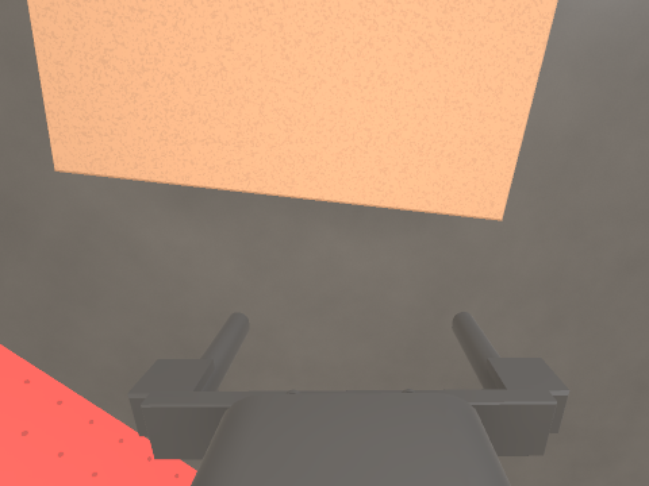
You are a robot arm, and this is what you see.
### Can you tell how far the spot at 446,312 is from the camera?
It's roughly 0.201 meters from the lens.

### Estimate depth: the spot at 126,373.
Maybe 0.236 meters.

### I'd like the distance from the camera to the spot at 218,245.
Around 0.201 meters.

### How far away does the spot at 550,359 sit from the point where this was shot?
About 0.204 meters.

### Estimate how far from the lens the spot at 49,200 is.
Somewhere near 0.202 meters.

### The spot at 433,226 — depth?
Depth: 0.185 meters.

